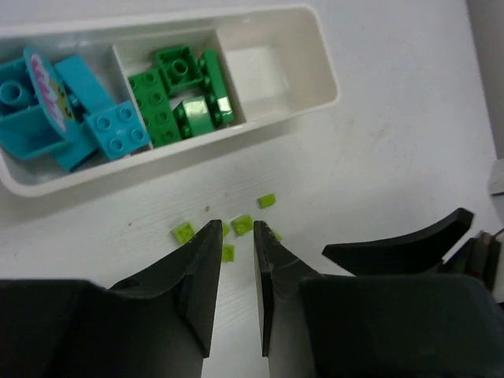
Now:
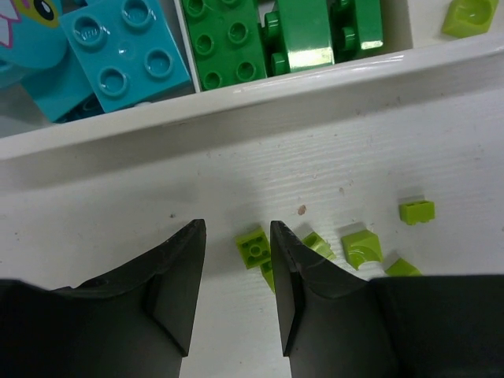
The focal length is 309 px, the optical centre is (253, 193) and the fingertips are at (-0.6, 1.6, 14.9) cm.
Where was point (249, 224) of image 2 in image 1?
[178, 221]
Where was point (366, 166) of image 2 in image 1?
[236, 179]
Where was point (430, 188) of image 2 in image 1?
[270, 187]
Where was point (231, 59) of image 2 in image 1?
[160, 129]
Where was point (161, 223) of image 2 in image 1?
[124, 229]
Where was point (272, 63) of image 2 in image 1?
[182, 130]
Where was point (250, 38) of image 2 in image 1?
[169, 119]
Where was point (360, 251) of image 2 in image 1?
[242, 226]
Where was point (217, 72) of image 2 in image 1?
[153, 136]
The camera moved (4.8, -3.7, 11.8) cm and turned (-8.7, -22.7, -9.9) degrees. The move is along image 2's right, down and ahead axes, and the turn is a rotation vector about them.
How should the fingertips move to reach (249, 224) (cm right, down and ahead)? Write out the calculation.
In image 1: (178, 221)
Lens distortion: small
Without the rotation = (178, 221) rotated by (8.7, 22.7, 9.9) degrees = (302, 171)
Disparity in x = 302 - 249 = 53 px
Pixels from centre = 302 - 253 = 49 px
Depth = (focal length · move right - pixels from centre · move ahead) / disparity = (309 · 4.8 - 49 · 11.8) / 53 = (1483.2 - 578.2) / 53 = 905 / 53 = 17.1 cm
Right of the camera = (x - centre x) · depth / focal length = (249 - 253) · 17.1 / 309 = -0.2 cm
Down from the camera = (y - centre y) · depth / focal length = (224 - 193) · 17.1 / 309 = 1.7 cm
Offset = (right, down, depth) - fingertips = (-0.2, 1.7, 17.1) - (-0.6, 1.6, 14.9) = (0.4, 0.1, 2.2) cm
Between the fingers? maybe
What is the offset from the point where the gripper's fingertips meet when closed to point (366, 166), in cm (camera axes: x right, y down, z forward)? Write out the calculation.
In image 1: (236, 179)
Lens distortion: small
Without the rotation = (236, 179) rotated by (8.7, 22.7, 9.9) degrees = (371, 137)
Disparity in y = 137 - 166 = -29 px
Pixels from centre = 137 - 193 = -56 px
Depth = (focal length · move down - pixels from centre · move ahead) / disparity = (309 · (-3.7) - (-56) · 11.8) / (-29) = (-1143.3 - (-660.8)) / (-29) = -482.5 / (-29) = 16.6 cm
Right of the camera = (x - centre x) · depth / focal length = (366 - 253) · 16.6 / 309 = 6.1 cm
Down from the camera = (y - centre y) · depth / focal length = (166 - 193) · 16.6 / 309 = -1.5 cm
Offset = (right, down, depth) - fingertips = (6.1, -1.5, 16.6) - (-0.6, 1.6, 14.9) = (6.7, -3.1, 1.7) cm
Between the fingers? no
